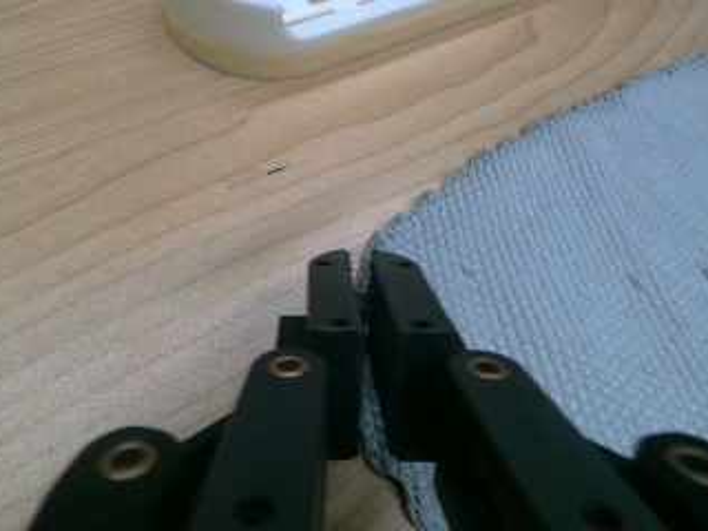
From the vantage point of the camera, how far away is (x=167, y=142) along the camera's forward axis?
0.131 meters

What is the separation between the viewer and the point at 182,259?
4.50 inches

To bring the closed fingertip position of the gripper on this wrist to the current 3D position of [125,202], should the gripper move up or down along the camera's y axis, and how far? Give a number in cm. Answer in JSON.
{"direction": "up", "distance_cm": 2.4}

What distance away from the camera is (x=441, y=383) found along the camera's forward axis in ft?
0.247

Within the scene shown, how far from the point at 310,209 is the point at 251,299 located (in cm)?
3.2

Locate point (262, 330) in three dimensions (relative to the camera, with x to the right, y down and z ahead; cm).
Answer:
(-2.1, 1.5, 11.0)

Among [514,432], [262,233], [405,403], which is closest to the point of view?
[514,432]

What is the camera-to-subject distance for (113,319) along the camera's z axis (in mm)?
103

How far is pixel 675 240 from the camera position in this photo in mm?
152

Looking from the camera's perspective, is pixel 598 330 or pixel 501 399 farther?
pixel 598 330

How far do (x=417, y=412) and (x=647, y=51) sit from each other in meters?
0.203

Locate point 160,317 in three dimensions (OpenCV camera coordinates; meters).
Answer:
(-0.044, 0.012, 0.106)

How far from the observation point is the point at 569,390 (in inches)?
4.71

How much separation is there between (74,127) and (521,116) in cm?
14.2

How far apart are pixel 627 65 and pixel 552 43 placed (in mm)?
31

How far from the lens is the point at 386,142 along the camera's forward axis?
149mm

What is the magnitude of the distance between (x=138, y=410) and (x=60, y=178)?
6.5 centimetres

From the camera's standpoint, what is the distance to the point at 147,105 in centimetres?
13.7

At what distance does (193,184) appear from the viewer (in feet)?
0.413

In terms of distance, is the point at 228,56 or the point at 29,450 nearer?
the point at 29,450

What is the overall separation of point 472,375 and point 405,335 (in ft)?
0.039

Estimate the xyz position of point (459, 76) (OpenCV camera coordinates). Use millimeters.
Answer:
(37, -67, 174)

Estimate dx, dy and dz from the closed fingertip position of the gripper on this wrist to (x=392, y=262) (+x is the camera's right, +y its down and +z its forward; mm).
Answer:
(8, -8, -15)

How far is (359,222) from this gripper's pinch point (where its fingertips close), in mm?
27

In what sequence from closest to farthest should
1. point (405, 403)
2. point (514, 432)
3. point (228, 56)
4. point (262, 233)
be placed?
point (514, 432), point (405, 403), point (262, 233), point (228, 56)

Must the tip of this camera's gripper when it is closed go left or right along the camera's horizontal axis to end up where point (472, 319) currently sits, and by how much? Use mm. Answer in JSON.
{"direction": "right", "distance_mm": 30}

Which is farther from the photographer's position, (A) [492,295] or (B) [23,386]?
(A) [492,295]
